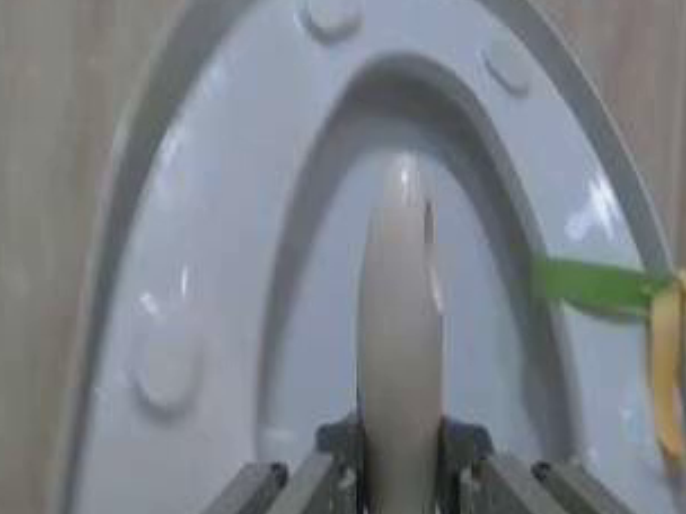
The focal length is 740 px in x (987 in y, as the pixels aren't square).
### The spot at [490, 382] and the spot at [220, 267]: which is further from the camera?
The spot at [490, 382] is more distant.

### I want to know how far the spot at [89, 12] is from the camera.
About 0.700 m.

### Distance to the spot at [10, 303] exceeds distance to the spot at [319, 337] by how much?
Estimated 0.188 m.

### From where this photo was taken, how far away is the spot at [493, 25]?
Roughly 0.517 m from the viewpoint.

